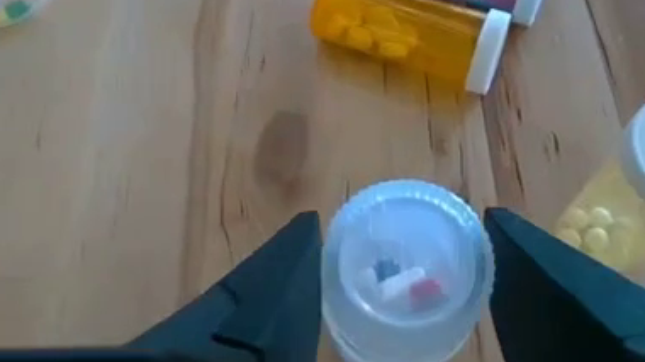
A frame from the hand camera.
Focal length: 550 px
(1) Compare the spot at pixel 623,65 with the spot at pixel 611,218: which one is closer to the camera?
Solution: the spot at pixel 611,218
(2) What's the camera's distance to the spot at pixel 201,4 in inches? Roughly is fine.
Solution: 8 inches
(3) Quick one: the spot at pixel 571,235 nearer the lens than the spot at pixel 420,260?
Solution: no
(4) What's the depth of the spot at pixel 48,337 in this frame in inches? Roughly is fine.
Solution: 6 inches
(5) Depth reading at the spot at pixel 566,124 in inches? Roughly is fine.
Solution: 7 inches
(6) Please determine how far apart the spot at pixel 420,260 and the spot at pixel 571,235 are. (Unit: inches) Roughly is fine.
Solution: 3 inches
